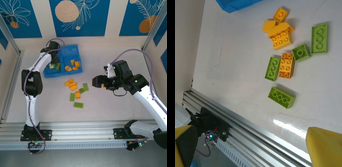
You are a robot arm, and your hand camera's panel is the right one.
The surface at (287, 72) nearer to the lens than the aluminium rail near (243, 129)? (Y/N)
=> Y
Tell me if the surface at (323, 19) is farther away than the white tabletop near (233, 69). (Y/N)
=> N
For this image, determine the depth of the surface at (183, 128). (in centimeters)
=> 8.1 cm
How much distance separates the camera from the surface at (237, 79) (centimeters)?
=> 48.1 cm
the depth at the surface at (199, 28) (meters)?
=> 0.733 m
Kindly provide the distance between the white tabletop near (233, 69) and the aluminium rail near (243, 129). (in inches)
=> 8.4 in
